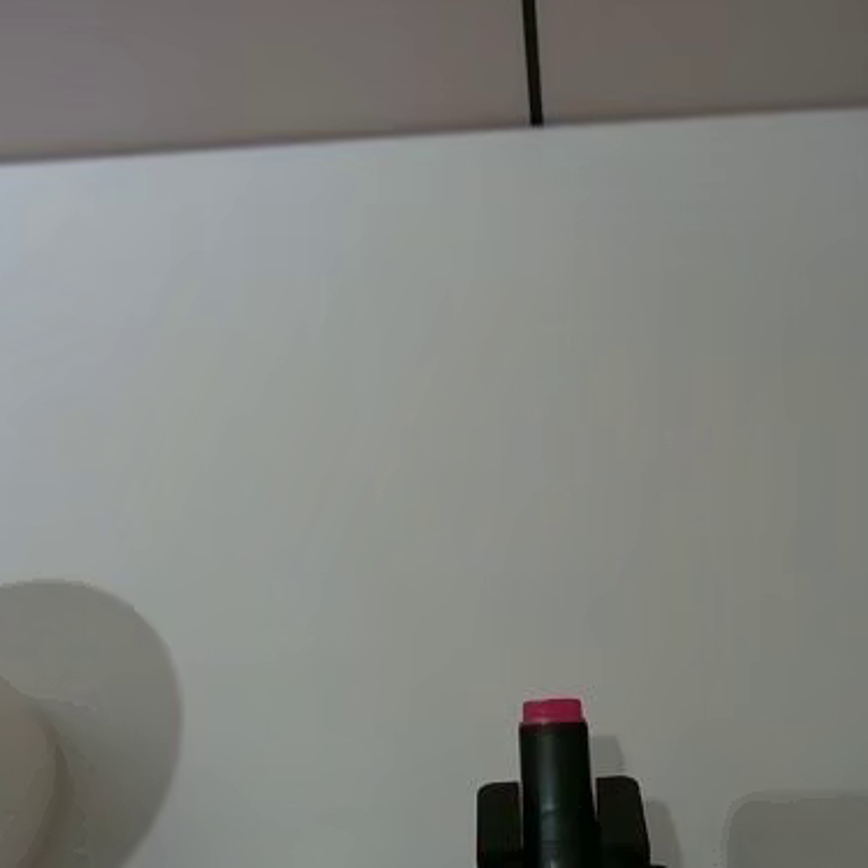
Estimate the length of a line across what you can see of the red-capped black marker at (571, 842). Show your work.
Physical span: about 1.2 cm
Opposite edges: (524, 845), (598, 841)
Span in the image = sqrt((598 - 524)^2 + (845 - 841)^2) = 74 px
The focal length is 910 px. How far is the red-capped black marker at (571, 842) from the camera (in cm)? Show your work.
Distance = focal length * physical span / span in the image = 910 * 1.2 / 74 = 14.8 cm
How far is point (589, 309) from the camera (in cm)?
32.8
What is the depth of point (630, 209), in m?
0.35
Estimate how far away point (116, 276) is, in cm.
34.2
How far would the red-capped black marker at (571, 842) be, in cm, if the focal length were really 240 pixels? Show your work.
Distance = focal length * physical span / span in the image = 240 * 1.2 / 74 = 3.9 cm
